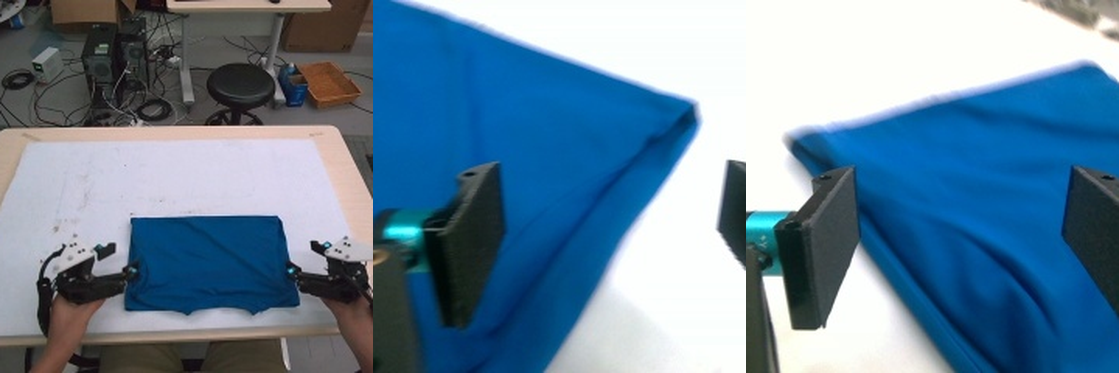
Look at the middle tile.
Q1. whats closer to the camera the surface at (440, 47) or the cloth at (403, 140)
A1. the cloth at (403, 140)

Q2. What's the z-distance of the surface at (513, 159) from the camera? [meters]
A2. around 0.19 meters

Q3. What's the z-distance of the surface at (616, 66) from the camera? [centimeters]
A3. around 25 centimeters

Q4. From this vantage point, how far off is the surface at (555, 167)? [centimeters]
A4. around 19 centimeters

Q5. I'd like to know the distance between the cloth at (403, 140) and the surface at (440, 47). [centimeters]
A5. around 10 centimeters

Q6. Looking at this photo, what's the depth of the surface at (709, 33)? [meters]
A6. around 0.28 meters

